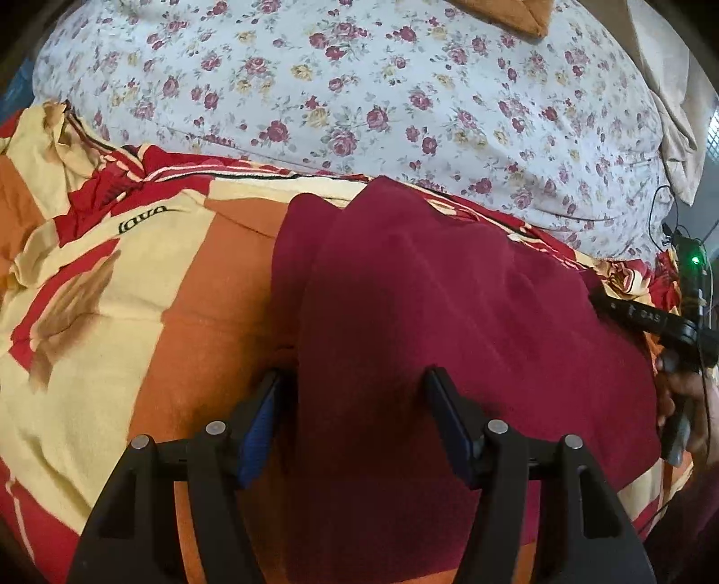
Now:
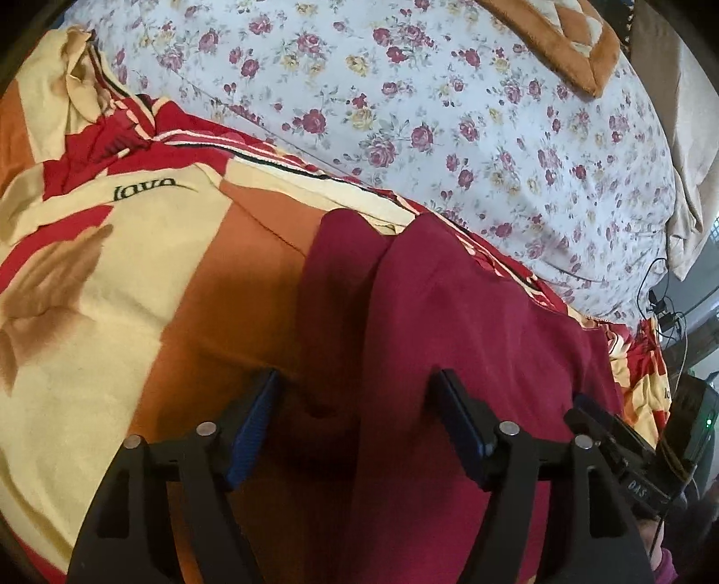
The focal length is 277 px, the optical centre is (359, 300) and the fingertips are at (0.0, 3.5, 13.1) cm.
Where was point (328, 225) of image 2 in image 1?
[291, 210]
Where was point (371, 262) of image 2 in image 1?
[326, 231]
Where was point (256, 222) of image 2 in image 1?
[237, 224]
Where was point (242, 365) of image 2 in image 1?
[231, 330]
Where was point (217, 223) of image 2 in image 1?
[205, 231]
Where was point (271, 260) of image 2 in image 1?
[252, 251]
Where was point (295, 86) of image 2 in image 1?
[252, 105]
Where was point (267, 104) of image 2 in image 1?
[233, 127]
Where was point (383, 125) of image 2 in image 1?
[339, 117]
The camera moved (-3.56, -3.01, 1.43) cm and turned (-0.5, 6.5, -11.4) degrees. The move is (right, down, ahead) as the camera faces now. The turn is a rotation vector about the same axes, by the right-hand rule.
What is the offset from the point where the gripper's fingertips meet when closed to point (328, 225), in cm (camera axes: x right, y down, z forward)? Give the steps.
Same point in image 1: (291, 210)
Lens distortion: small
Corrected for the turn = (291, 210) rotated by (0.5, -6.5, 11.4) degrees = (277, 189)
Shift in x = 277 - 328 = -51 px
Pixels from centre = 277 - 359 = -82 px
Depth = (focal length * move right - pixels from centre * move ahead) / shift = (277 * (-3.56) - (-82) * 1.43) / (-51) = (-986.12 - (-117.26)) / (-51) = -868.86 / (-51) = 17.0 cm
Right of the camera ≈ -2.0 cm
Down from the camera ≈ -4.8 cm
From the fingertips = (right, down, depth) - fingertips = (-2.0, -4.8, 17.0) - (0.0, 3.5, 13.1) = (-2.0, -8.3, 3.9) cm
Would closing now pinch that exact spot? no
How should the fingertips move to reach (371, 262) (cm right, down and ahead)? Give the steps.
Same point in image 1: (326, 231)
Lens distortion: small
Corrected for the turn = (326, 231) rotated by (0.5, -6.5, 11.4) degrees = (309, 219)
Shift in x = 309 - 371 = -62 px
Pixels from centre = 309 - 359 = -50 px
Depth = (focal length * move right - pixels from centre * move ahead) / shift = (277 * (-3.56) - (-50) * 1.43) / (-62) = (-986.12 - (-71.5)) / (-62) = -914.62 / (-62) = 14.8 cm
Right of the camera = (x - centre x) * depth / focal length = (371 - 359) * 14.8 / 277 = 0.6 cm
Down from the camera = (y - centre y) * depth / focal length = (262 - 300) * 14.8 / 277 = -2.0 cm
From the fingertips = (right, down, depth) - fingertips = (0.6, -2.0, 14.8) - (0.0, 3.5, 13.1) = (0.6, -5.5, 1.7) cm
Would closing now pinch that exact spot? no
